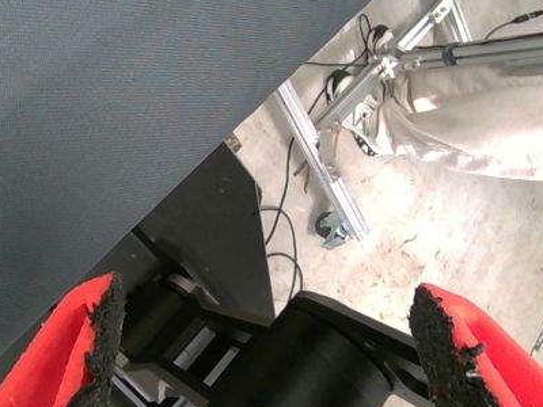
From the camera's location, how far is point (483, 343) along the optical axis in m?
0.081

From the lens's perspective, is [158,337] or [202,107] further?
[158,337]

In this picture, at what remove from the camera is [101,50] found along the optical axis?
0.596 feet

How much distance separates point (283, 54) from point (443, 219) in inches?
71.57

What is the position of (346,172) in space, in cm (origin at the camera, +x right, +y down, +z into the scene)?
(21.9, -9.2, 159.0)

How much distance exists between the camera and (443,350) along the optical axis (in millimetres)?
90

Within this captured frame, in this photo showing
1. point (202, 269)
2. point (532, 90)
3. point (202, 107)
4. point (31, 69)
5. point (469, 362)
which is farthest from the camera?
point (532, 90)

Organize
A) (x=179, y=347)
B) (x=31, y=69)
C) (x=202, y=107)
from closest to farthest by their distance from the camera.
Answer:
(x=31, y=69), (x=202, y=107), (x=179, y=347)

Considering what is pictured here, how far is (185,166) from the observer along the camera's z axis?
0.688ft

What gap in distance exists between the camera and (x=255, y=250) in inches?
39.51

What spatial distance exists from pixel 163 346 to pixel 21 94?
660 millimetres

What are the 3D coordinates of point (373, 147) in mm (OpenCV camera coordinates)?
(288, -162, 1533)

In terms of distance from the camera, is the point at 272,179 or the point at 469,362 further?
the point at 272,179

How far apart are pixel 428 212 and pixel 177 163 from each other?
1766mm

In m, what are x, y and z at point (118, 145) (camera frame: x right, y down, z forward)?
(-0.057, -0.021, 0.191)

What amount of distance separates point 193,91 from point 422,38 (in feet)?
5.223

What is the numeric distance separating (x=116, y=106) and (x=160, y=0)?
0.044 metres

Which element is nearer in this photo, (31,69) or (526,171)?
(31,69)

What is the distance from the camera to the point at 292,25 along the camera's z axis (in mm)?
234

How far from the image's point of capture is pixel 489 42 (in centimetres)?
129.0

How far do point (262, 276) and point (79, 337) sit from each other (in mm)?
946

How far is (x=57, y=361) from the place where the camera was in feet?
0.250

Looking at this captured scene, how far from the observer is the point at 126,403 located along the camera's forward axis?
2.849 feet
